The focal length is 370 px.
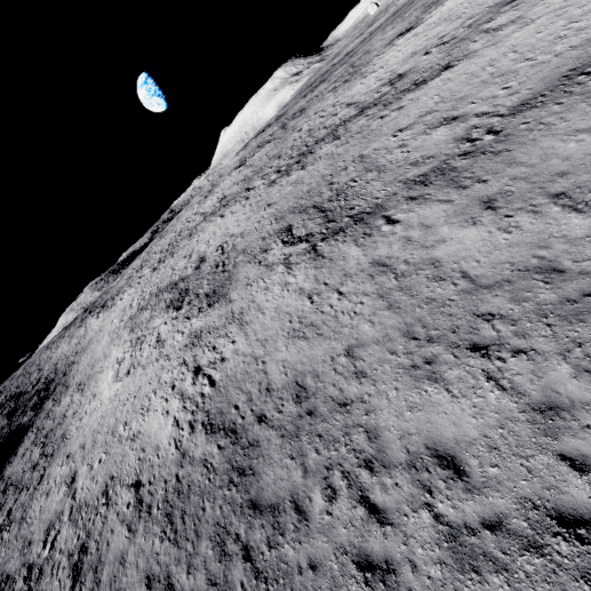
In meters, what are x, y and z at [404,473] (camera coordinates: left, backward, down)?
(-2.59, -8.73, 4.24)

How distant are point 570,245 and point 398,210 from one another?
771 cm

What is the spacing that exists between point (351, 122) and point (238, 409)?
26195 mm

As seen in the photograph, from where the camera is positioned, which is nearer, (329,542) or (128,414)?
(329,542)

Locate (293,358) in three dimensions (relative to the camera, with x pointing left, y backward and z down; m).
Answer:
(0.09, -14.42, 2.46)

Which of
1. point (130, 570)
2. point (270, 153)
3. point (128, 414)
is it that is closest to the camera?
point (130, 570)

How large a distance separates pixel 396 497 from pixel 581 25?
21.6 meters

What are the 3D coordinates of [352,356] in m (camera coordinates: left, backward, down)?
(-1.94, -12.40, 2.04)

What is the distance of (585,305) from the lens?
28.2ft

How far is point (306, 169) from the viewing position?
30663 millimetres

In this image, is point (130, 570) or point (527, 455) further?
point (130, 570)

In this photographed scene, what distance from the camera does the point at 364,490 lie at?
9.07m

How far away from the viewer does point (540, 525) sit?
6592 millimetres

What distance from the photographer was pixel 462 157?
52.5 feet

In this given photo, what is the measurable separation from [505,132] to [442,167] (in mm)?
2705

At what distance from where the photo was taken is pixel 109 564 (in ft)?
44.3

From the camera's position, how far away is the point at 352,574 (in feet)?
26.3

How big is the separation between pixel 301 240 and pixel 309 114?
34970 millimetres

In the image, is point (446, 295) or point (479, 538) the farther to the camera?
point (446, 295)

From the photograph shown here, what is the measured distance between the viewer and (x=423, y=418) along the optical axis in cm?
931

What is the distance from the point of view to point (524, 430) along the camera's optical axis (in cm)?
773

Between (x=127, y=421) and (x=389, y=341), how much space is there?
16630mm

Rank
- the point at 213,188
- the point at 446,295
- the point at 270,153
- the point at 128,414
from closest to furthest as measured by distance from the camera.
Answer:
the point at 446,295 → the point at 128,414 → the point at 270,153 → the point at 213,188
